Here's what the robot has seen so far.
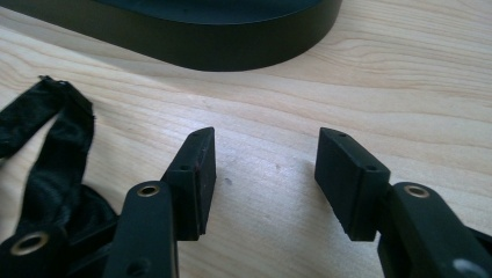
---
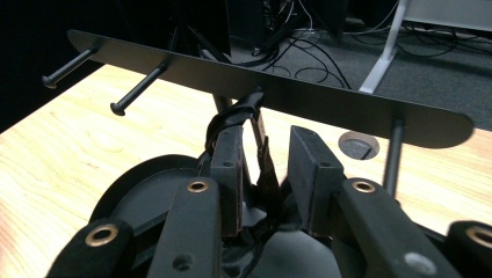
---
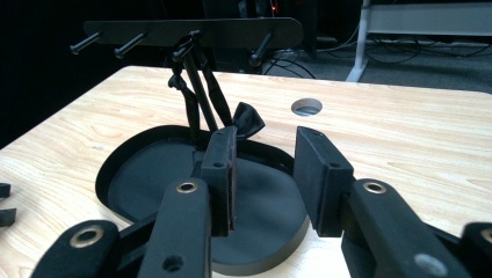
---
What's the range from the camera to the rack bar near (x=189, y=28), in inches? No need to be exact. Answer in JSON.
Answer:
{"estimate_in": 9}
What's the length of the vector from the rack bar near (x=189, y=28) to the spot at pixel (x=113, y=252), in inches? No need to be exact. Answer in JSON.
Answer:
{"estimate_in": 8}
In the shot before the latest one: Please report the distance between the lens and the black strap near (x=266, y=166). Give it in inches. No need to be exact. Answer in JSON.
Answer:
{"estimate_in": 6}
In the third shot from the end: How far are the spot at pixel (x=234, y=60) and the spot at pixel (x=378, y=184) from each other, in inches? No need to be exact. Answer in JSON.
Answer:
{"estimate_in": 4}
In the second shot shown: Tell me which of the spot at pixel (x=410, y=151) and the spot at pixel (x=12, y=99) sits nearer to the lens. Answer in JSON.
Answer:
{"estimate": "spot at pixel (x=410, y=151)"}
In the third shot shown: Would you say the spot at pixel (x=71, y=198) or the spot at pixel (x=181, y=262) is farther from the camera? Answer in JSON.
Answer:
{"estimate": "spot at pixel (x=71, y=198)"}
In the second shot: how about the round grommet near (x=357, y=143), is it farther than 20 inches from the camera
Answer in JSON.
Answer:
{"estimate": false}
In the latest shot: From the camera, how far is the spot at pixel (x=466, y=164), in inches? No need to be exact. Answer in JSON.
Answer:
{"estimate_in": 11}
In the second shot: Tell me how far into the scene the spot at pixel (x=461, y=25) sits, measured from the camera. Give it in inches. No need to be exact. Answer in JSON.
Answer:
{"estimate_in": 45}
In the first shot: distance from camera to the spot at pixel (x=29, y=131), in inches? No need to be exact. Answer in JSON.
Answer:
{"estimate_in": 5}
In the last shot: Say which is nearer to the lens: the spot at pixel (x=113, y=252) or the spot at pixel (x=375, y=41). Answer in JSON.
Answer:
{"estimate": "spot at pixel (x=113, y=252)"}
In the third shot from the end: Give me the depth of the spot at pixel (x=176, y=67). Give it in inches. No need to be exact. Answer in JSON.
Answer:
{"estimate_in": 6}
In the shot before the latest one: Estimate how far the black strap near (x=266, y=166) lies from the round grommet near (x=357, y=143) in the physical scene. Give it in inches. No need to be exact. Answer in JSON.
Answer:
{"estimate_in": 9}
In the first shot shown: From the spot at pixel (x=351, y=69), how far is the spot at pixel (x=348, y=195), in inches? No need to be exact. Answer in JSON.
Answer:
{"estimate_in": 4}
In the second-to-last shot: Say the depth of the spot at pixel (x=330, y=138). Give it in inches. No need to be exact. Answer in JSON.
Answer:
{"estimate_in": 13}
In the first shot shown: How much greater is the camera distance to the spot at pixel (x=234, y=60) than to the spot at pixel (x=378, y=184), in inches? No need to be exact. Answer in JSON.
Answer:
{"estimate_in": 3}
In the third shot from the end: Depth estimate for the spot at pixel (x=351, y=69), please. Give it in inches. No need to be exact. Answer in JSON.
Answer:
{"estimate_in": 6}
